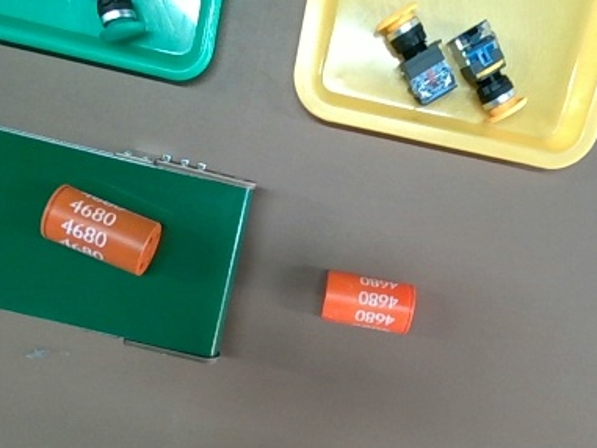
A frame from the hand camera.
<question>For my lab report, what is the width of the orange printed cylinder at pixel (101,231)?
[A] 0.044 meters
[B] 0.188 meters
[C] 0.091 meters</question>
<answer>[A]</answer>
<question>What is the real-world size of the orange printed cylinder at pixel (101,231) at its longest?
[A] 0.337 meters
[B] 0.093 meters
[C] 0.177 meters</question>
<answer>[B]</answer>
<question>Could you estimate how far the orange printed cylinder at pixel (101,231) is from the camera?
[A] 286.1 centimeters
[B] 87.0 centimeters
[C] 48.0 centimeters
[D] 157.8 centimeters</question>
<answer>[C]</answer>
